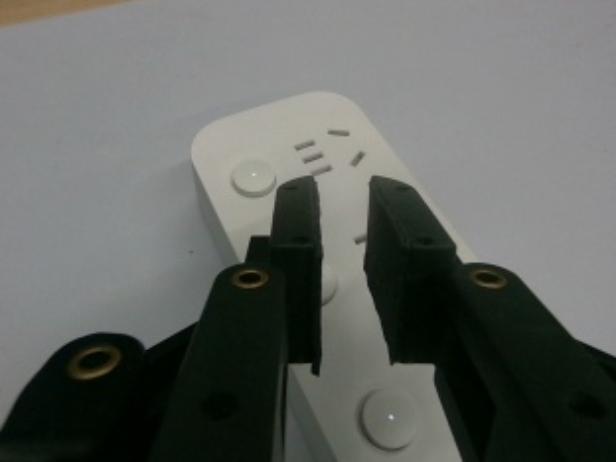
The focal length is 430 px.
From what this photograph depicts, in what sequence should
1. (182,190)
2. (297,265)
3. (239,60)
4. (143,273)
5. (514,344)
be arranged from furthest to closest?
(239,60)
(182,190)
(143,273)
(297,265)
(514,344)

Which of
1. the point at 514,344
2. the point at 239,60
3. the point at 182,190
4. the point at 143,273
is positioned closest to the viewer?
the point at 514,344

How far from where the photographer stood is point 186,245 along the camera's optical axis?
0.167m

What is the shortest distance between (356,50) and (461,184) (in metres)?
0.102

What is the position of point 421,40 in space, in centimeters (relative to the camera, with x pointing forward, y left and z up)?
(24.5, -6.5, 11.0)

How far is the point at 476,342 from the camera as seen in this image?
0.217 feet

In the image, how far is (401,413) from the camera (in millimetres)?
108

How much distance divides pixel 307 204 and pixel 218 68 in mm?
157

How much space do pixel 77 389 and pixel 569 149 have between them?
0.225m

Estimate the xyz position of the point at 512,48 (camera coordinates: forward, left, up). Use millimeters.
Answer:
(246, -119, 106)

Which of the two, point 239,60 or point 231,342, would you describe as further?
point 239,60

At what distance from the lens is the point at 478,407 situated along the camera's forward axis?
0.067 m

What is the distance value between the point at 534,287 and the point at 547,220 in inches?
1.38

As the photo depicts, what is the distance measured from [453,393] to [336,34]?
0.725ft

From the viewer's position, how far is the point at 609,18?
10.59 inches

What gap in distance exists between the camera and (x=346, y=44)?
0.240 metres

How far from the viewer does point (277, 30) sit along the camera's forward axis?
0.801ft

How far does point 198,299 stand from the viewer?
15.6 cm

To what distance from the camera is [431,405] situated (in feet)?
0.361

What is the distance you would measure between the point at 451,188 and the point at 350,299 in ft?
0.296

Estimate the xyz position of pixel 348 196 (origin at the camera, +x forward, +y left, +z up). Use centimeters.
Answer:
(14.4, -1.4, 1.2)

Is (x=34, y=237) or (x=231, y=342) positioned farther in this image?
(x=34, y=237)

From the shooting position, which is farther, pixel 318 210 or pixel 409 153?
pixel 409 153
